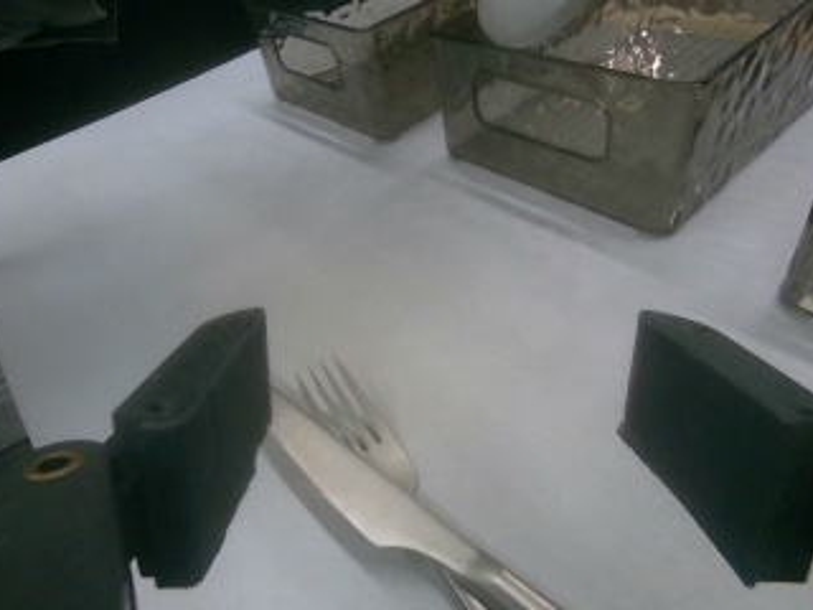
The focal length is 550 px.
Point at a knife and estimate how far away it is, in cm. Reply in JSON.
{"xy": [369, 501], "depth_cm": 18.3}
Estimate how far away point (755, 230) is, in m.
0.259
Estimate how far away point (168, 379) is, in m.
0.075
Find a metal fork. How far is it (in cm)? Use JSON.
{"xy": [349, 415], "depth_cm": 22.4}
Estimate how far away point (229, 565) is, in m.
0.189
